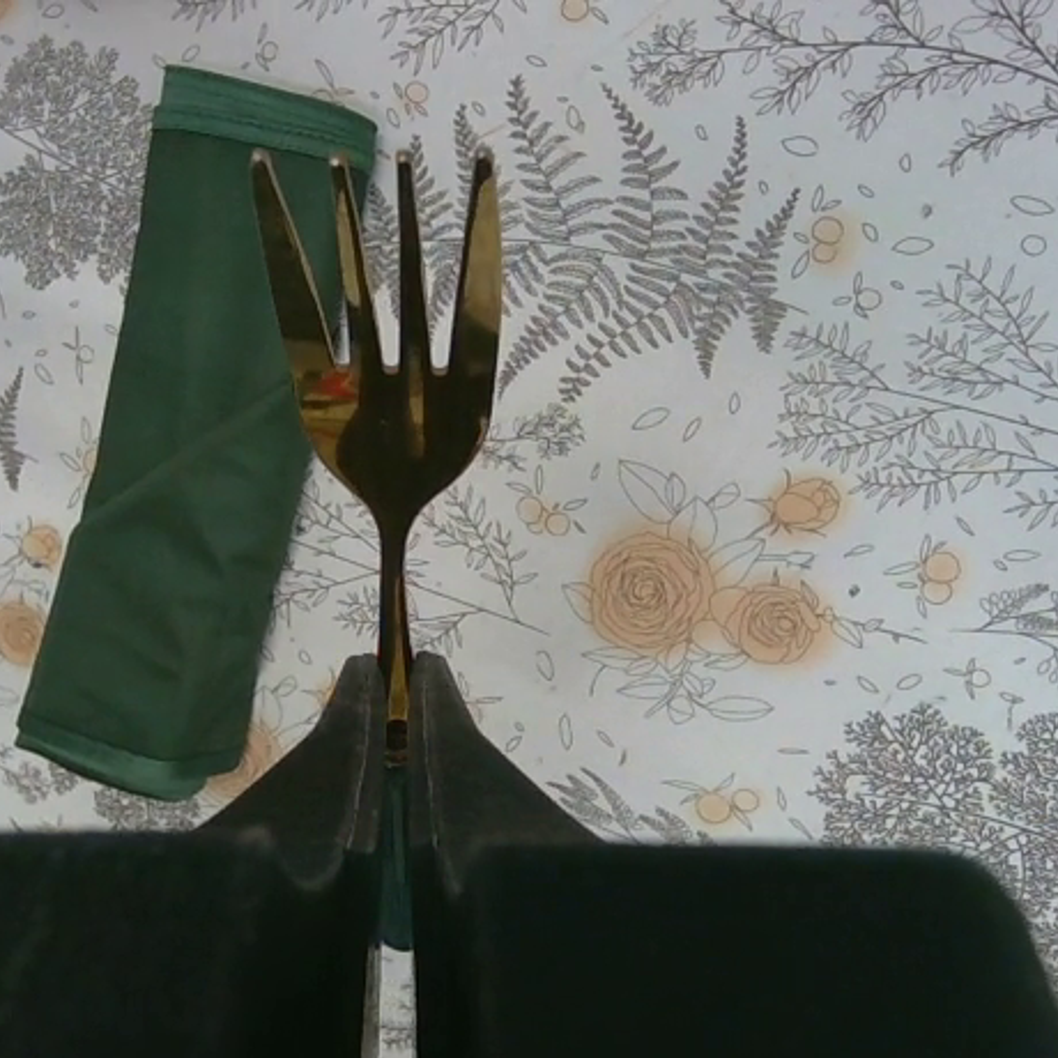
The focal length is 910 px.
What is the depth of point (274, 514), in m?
0.313
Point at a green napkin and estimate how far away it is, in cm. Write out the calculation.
Pixel: (141, 688)
Endpoints: (119, 784), (276, 91)
Apparent size = sqrt((276 - 119)^2 + (784 - 91)^2) = 711 px
Real size ≈ 24.3 cm
Distance = focal length * real size / apparent size = 910 * 24.3 / 711 = 31.1 cm
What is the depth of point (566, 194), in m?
0.291
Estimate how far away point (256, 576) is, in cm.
31.6
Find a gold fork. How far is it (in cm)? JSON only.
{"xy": [396, 431], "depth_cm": 12.1}
